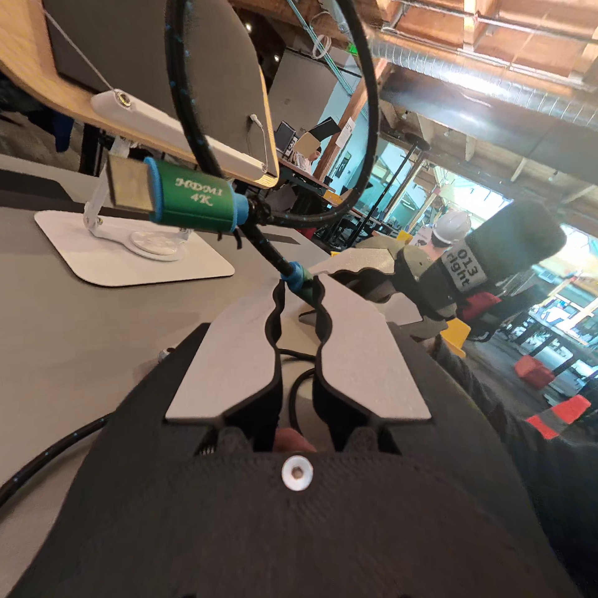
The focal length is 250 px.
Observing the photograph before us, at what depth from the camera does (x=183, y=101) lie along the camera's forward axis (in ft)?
0.27

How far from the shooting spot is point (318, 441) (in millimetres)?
249

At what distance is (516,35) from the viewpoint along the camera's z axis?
297.1 cm

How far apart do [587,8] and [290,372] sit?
15.488 ft

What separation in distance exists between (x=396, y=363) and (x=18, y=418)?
0.745 ft

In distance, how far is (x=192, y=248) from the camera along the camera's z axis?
0.44m

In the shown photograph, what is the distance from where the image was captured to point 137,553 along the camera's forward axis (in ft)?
0.13

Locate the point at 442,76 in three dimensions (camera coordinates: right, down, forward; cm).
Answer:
(185.3, -287.9, 324.1)

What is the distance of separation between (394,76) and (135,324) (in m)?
5.52

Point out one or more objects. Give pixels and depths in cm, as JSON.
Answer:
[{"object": "wood-edged board", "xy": [218, 81], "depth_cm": 33.6}, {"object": "grey table", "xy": [81, 339], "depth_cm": 21.7}]

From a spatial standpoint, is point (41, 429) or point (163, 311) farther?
point (163, 311)

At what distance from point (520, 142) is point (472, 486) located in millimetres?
4854

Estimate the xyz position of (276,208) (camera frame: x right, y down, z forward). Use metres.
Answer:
(-0.342, -1.374, 3.797)

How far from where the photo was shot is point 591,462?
0.28 meters

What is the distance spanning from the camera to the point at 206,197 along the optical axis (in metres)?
0.08

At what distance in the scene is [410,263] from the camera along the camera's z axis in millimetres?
215

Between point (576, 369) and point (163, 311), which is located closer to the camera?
point (163, 311)

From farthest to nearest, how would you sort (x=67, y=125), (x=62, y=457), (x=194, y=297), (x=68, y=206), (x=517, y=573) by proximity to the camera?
1. (x=67, y=125)
2. (x=68, y=206)
3. (x=194, y=297)
4. (x=62, y=457)
5. (x=517, y=573)
